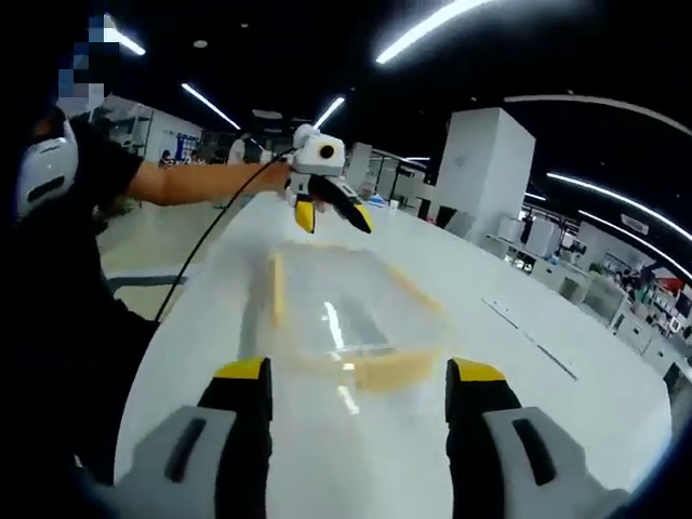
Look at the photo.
- Between the spot at (329, 448) and the spot at (427, 216), how far is it (feet)?
- I'd say 13 ft.
- Work out whether the spot at (482, 234) or the spot at (463, 341) is the more distant one.
- It would be the spot at (482, 234).
- What is the depth value of the spot at (217, 105) (feet)?
- 13 ft.
- I need the depth offset of the spot at (427, 216) relative to the spot at (484, 170), please. I need it in feet.
- 4 ft farther.
- Which would the camera see as farther away: the spot at (241, 334) or the spot at (329, 448)?
- My answer is the spot at (241, 334).
- Distance, the spot at (484, 170) to the spot at (241, 334) (feet)?
- Approximately 11 ft.
